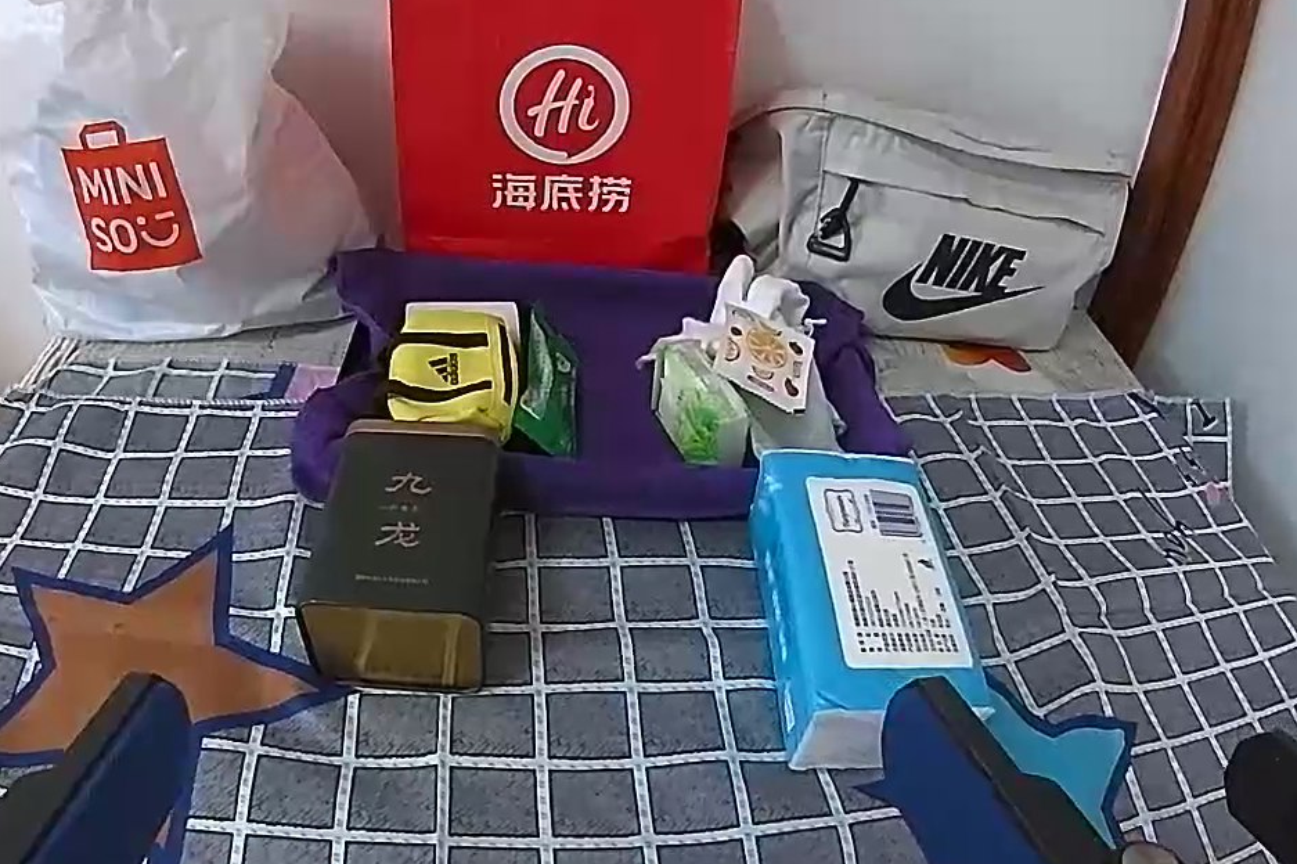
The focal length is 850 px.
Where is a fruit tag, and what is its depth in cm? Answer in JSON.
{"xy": [760, 338], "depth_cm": 50.4}
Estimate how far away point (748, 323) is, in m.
0.51
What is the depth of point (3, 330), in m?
0.76
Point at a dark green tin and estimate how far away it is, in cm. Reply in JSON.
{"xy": [400, 555], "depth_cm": 36.2}
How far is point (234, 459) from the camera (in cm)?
48.7
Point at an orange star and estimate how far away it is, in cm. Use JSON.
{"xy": [137, 645], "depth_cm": 38.2}
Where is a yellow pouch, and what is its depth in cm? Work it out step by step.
Location: (449, 373)
Edge pixels: (389, 351), (519, 375)
Size in the image = √((519 - 389)² + (375 - 351)²) = 132 px
Real size ≈ 7.6 cm
Distance = focal length · real size / size in the image = 850 · 7.6 / 132 = 48.9 cm
